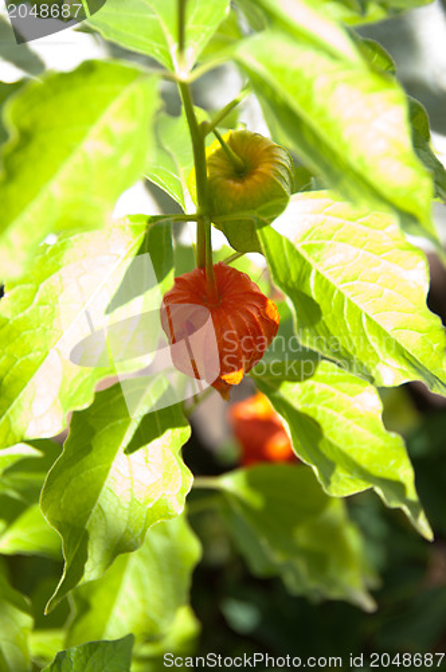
1. distance camera the ripening orange husk at (218, 325)
Tell me briefly.
Roughly 15.1 inches from the viewpoint.
2. How far does the green leaf at (114, 477) lie from the point of view of this shot? Tell me briefly.
Maybe 15.6 inches.
3. Which one's further back, the spot at (245, 342) or the spot at (363, 144)? Tell me briefly.
My answer is the spot at (245, 342).
4. In this picture, how far from the camera is the spot at (358, 347)? Tell me briefly.
It's about 14.8 inches away.
5. what depth is the spot at (319, 136) at
Tell me briefly.
Close to 11.8 inches.
6. The green leaf at (114, 477) and the ripening orange husk at (218, 325): distance? Tell me briefly.
Close to 2.7 inches.
7. In the actual world, the spot at (245, 342) is how far from the spot at (319, 136)? Tell me briefly.
It comes to 4.1 inches.
